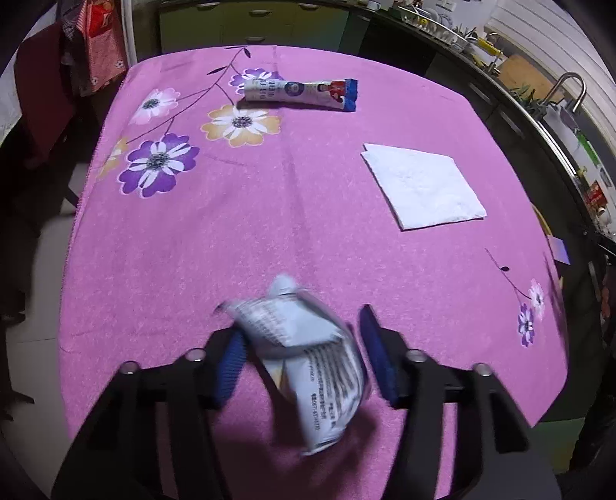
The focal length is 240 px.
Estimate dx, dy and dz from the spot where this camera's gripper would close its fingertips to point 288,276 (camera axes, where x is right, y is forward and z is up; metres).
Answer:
(-0.010, 0.007, 0.020)

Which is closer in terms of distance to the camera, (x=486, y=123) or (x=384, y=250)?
(x=384, y=250)

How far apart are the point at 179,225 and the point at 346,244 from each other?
112mm

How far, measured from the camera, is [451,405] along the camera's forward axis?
122mm

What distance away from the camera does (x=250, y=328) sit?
0.098 metres

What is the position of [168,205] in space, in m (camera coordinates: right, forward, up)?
(-0.097, 0.143, 0.033)

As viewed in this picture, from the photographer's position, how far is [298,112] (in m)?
0.210

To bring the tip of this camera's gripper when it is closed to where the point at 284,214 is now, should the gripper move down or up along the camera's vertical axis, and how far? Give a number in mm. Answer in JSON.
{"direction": "up", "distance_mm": 60}

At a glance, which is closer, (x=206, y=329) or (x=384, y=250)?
(x=206, y=329)

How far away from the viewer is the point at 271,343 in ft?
0.316

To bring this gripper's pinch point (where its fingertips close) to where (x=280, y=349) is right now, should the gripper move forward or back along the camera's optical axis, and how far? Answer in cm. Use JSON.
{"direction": "back", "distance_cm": 3.5}

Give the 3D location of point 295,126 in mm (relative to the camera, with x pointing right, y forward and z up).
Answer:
(-10, 199, 117)

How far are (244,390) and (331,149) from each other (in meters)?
0.194

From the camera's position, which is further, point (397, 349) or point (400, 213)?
point (400, 213)

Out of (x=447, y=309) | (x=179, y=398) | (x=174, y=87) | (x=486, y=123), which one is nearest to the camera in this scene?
(x=179, y=398)

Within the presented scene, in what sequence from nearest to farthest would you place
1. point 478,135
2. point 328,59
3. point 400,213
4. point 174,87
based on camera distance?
point 400,213 → point 174,87 → point 328,59 → point 478,135

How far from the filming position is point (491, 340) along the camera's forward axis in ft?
0.486

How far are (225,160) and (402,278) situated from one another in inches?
6.27

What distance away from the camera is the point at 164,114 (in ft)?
0.596

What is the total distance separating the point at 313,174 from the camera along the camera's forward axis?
17.7cm

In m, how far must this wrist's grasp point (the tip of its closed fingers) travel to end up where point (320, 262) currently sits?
0.034

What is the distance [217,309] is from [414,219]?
159mm

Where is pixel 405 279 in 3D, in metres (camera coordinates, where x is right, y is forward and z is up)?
(0.069, 0.155, -0.019)

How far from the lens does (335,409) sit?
8.3cm

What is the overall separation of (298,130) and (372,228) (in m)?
0.114

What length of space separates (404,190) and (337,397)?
0.567 feet

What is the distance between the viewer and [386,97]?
26.3 cm
